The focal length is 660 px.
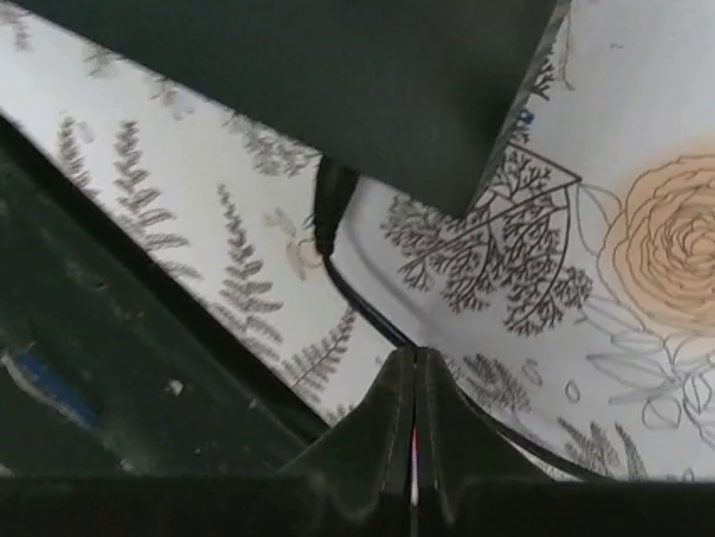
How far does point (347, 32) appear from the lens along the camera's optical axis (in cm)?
11.2

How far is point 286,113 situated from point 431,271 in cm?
5.2

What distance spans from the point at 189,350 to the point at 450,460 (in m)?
0.133

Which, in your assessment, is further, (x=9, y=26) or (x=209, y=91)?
(x=9, y=26)

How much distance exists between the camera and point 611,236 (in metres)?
0.134

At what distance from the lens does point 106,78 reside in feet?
0.555

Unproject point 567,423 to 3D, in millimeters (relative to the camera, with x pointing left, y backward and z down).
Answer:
(-51, -156, 38)

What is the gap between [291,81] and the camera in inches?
4.74

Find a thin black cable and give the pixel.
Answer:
(330, 253)

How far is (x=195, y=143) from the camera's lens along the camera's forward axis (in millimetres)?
166

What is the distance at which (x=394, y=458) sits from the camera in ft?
0.279

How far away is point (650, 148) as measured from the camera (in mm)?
124

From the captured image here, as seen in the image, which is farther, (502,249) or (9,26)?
(9,26)

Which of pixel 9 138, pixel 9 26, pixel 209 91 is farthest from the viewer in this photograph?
pixel 9 138

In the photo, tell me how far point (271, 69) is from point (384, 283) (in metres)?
0.060

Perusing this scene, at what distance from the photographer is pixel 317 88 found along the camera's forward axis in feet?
0.391

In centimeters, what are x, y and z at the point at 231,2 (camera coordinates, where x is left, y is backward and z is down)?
(2.2, -11.9, -4.7)

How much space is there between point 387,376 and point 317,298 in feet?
0.171
